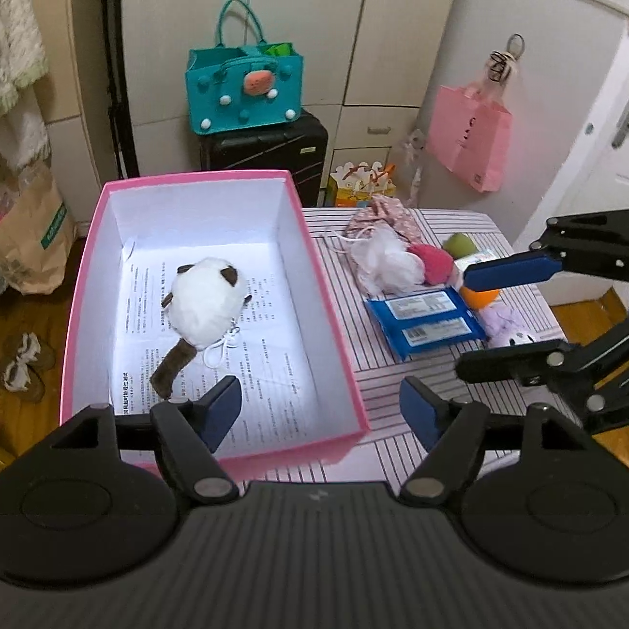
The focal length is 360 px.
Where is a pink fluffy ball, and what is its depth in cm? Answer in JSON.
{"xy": [432, 260], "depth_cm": 43.9}
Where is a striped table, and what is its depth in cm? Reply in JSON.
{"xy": [409, 450], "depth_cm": 32.1}
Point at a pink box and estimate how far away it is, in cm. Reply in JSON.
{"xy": [337, 338], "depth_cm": 26.8}
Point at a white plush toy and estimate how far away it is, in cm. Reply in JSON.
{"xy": [209, 302], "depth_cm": 31.4}
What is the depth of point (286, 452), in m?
0.212
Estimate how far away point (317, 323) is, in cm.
31.2
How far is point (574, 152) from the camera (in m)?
0.702
